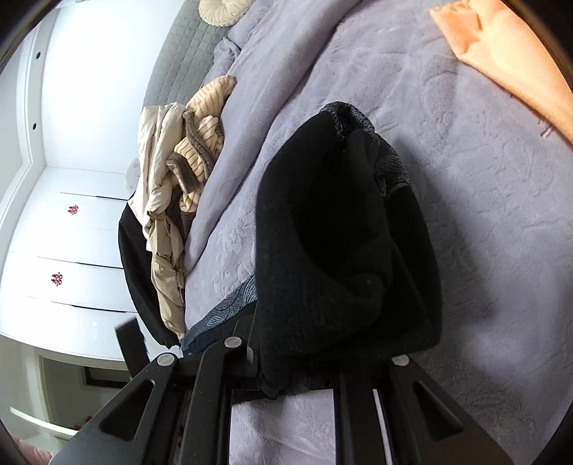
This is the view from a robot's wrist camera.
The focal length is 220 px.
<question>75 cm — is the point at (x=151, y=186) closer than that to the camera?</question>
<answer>yep</answer>
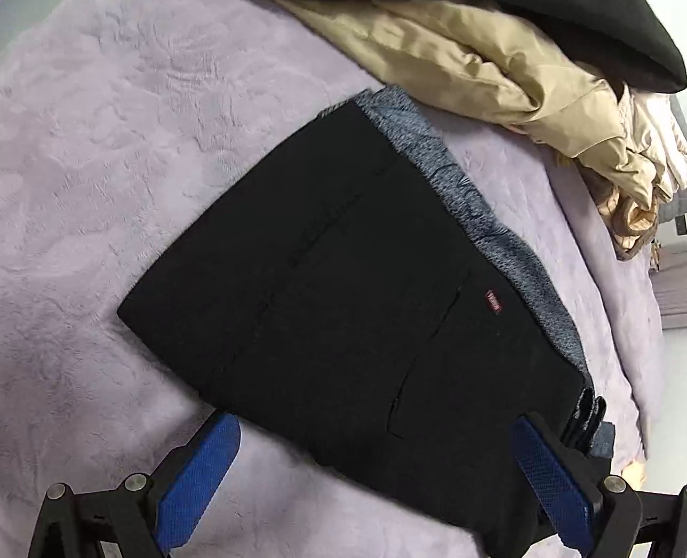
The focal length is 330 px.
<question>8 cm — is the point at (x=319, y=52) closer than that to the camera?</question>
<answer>nope</answer>
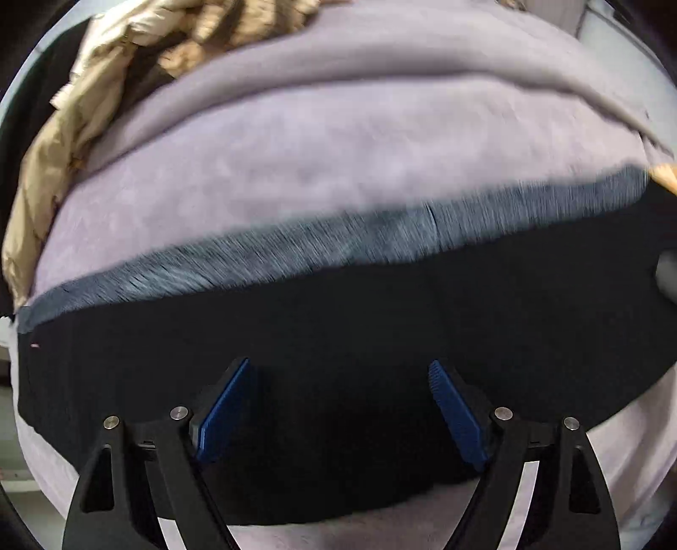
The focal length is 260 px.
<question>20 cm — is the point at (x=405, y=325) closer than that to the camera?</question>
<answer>yep</answer>
